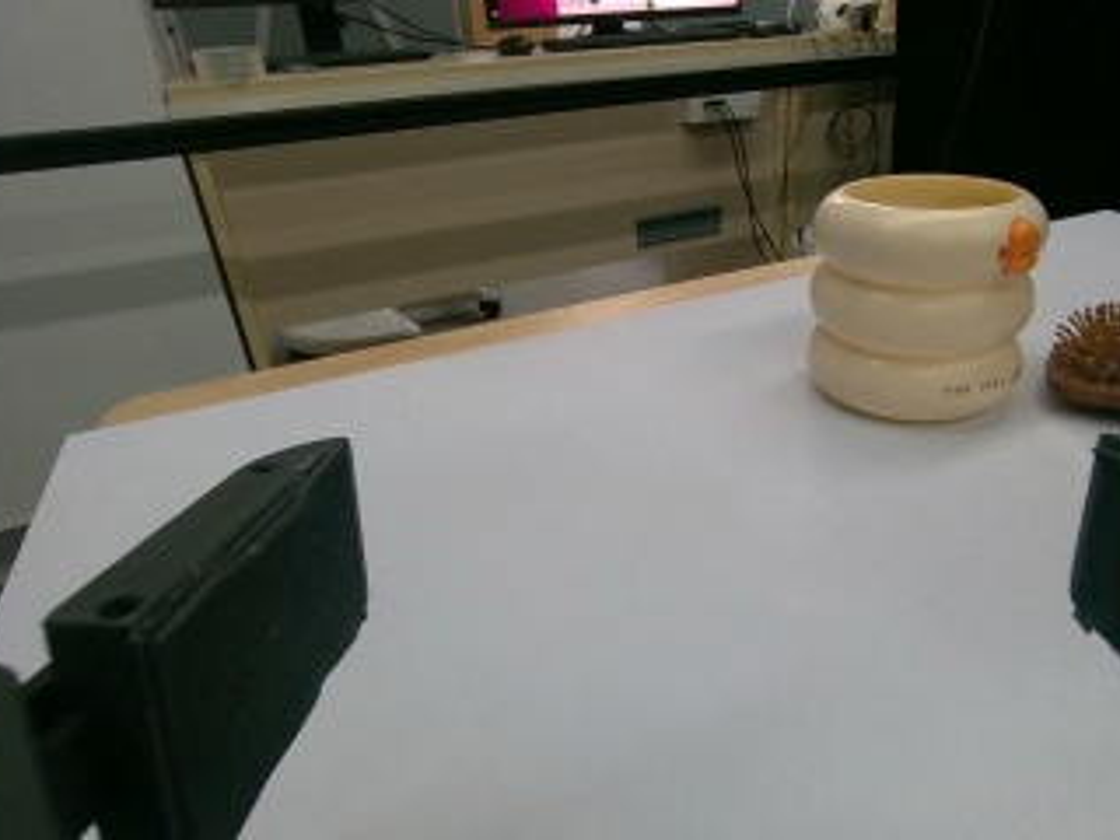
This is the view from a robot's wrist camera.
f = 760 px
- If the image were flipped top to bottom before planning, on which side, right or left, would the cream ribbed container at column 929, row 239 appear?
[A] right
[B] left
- [A]
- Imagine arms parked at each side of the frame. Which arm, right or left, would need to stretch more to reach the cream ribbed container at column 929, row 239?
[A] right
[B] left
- [B]
